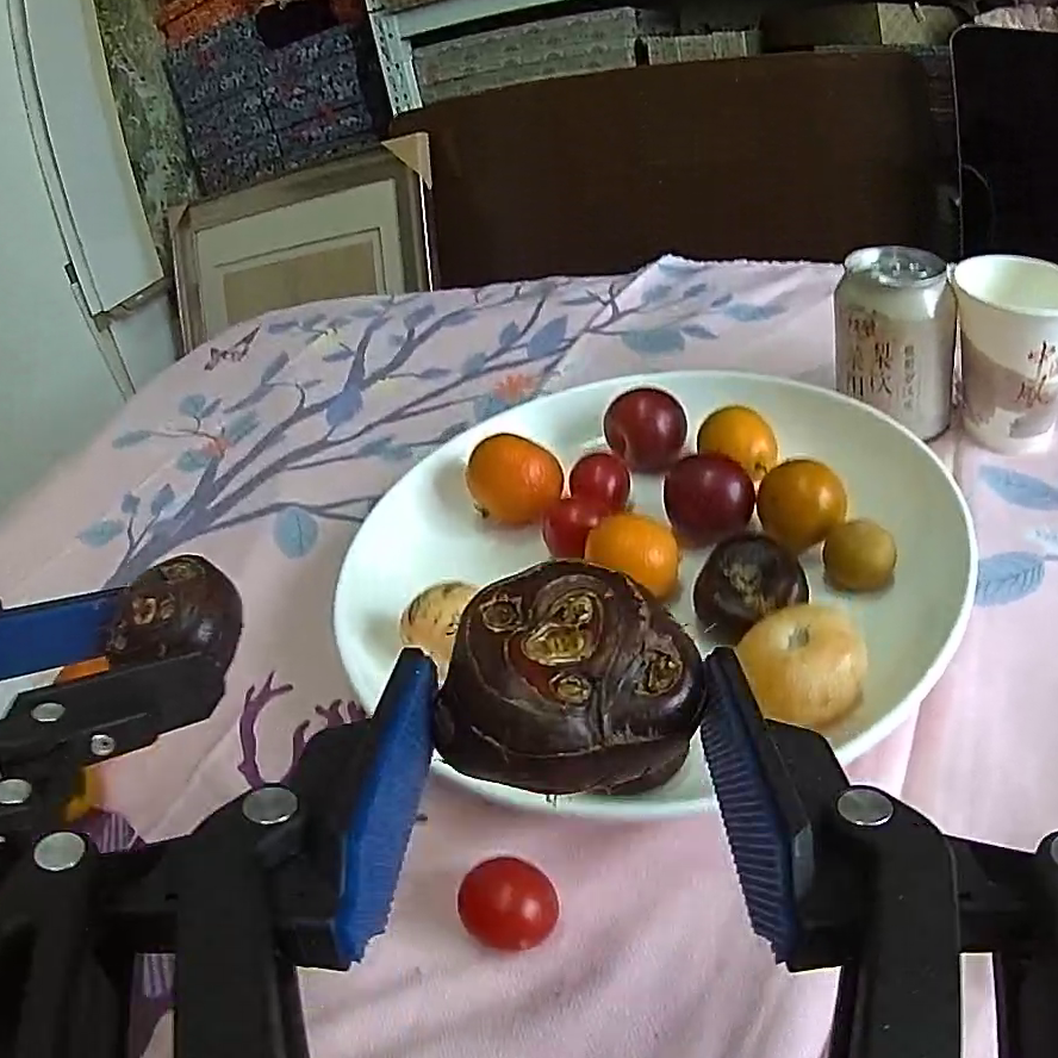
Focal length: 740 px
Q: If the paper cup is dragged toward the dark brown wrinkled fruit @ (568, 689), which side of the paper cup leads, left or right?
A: left
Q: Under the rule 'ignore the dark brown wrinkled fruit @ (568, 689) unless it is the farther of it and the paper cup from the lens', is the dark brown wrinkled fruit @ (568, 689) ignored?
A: yes
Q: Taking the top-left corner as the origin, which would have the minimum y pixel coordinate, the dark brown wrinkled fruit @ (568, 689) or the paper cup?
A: the paper cup
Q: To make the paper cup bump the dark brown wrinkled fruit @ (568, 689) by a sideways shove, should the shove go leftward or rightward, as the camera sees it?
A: leftward
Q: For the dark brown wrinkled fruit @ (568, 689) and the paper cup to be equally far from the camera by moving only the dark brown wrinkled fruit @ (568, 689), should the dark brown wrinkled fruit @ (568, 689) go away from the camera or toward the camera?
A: away from the camera
